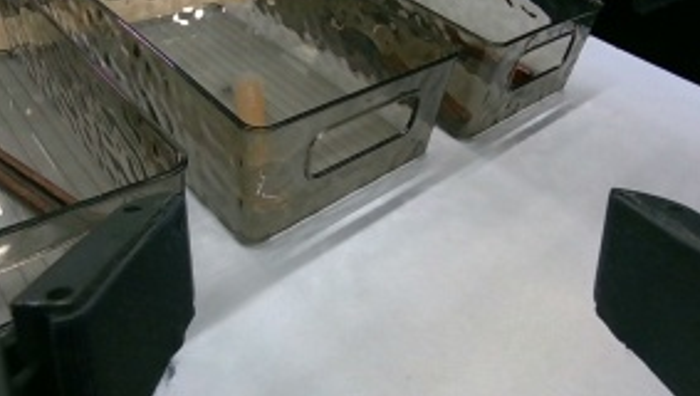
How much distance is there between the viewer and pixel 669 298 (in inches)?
3.17

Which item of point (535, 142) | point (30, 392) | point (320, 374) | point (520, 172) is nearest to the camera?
point (30, 392)

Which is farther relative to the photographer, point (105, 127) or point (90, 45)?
point (90, 45)

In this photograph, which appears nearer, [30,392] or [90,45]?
[30,392]

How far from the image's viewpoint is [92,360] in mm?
64

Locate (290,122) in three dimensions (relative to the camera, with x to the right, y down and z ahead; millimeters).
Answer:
(-26, -34, 238)

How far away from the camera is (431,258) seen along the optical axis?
0.962 feet

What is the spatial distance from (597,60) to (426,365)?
1.297ft

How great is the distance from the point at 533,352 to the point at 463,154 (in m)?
0.153

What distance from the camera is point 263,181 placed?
0.828 ft

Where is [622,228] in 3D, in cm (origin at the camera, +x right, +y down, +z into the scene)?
(4.5, 0.5, 8.9)

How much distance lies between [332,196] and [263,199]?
0.055 metres

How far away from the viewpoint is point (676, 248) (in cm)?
7.8

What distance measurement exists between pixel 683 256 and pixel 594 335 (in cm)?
21.6

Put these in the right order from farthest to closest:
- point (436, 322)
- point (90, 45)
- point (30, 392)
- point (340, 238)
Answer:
point (90, 45)
point (340, 238)
point (436, 322)
point (30, 392)

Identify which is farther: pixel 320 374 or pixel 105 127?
pixel 105 127

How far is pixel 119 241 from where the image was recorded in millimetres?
77

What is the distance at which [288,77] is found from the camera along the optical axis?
40.4cm

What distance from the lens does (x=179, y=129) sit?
27.9 centimetres

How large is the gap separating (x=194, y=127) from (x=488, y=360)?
0.180 metres

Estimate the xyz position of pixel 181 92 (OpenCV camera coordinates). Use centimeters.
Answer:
(-8.2, -5.1, 26.1)

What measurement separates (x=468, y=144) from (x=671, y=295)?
0.306 metres

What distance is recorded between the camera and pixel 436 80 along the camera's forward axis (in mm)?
310
